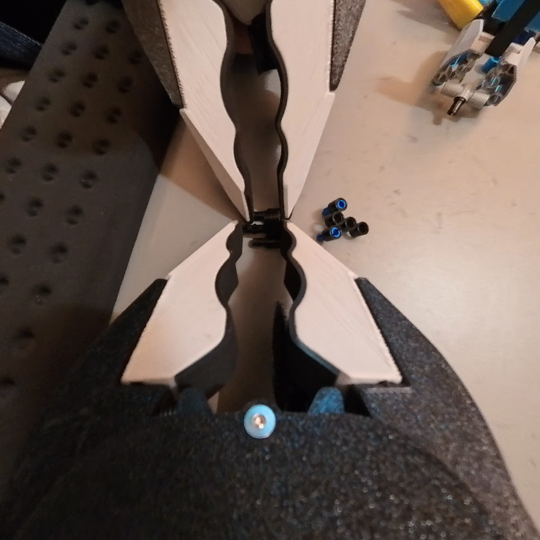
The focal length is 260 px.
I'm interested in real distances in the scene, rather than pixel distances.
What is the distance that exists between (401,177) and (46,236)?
0.661 feet

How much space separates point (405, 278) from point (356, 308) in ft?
0.26

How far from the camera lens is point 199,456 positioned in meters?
0.05

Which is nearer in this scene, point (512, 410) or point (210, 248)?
point (210, 248)

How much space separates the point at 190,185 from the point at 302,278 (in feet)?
0.34

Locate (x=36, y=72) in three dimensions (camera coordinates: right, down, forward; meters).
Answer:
(-0.149, -0.125, 0.155)

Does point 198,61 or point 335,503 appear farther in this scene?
point 198,61

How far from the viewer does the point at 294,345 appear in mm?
73

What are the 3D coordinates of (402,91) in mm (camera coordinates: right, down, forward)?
(86, -117, 167)

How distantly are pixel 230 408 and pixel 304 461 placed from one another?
9.9cm

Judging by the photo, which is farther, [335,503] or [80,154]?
[80,154]

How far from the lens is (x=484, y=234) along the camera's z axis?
14.9 cm

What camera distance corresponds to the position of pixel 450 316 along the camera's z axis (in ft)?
0.47

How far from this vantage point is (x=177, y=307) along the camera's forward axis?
0.08 m

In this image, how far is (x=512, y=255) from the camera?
0.15 metres

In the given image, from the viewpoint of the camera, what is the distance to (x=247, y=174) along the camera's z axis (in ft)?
0.44

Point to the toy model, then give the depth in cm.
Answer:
[494,39], 13.3 cm

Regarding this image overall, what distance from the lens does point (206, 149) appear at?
0.406 feet
